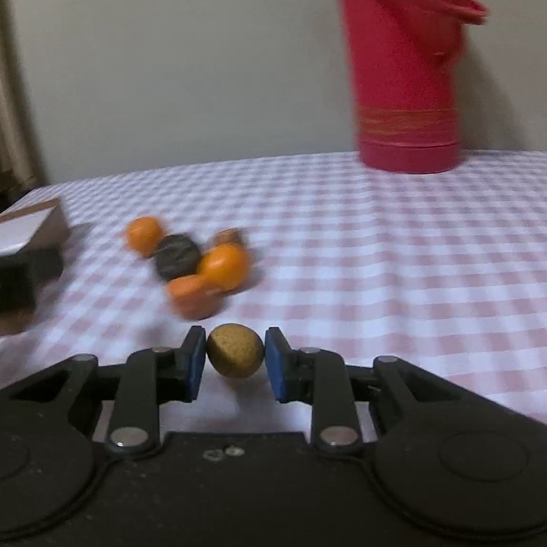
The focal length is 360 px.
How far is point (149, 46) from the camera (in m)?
0.55
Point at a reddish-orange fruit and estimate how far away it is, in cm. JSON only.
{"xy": [192, 297], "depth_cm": 21.3}
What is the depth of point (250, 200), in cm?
39.8
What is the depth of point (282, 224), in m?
0.33
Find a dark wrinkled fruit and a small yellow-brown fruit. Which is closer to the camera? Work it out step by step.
Dark wrinkled fruit: pixel (175, 256), depth: about 25.7 cm
Small yellow-brown fruit: pixel (236, 350), depth: about 13.0 cm
Comparison: 13.0 < 25.7
Closer: small yellow-brown fruit
